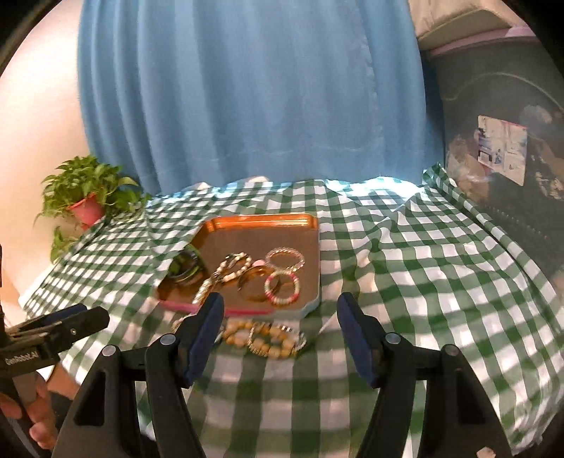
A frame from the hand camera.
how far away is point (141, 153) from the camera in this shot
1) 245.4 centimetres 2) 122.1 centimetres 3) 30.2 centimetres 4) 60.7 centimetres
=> 4
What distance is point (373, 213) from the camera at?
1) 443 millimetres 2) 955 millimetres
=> 1
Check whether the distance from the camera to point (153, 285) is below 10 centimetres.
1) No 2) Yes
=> 1
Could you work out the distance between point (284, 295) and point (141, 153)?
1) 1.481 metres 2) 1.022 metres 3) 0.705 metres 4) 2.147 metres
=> 3
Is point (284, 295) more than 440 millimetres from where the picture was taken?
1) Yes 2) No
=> 2
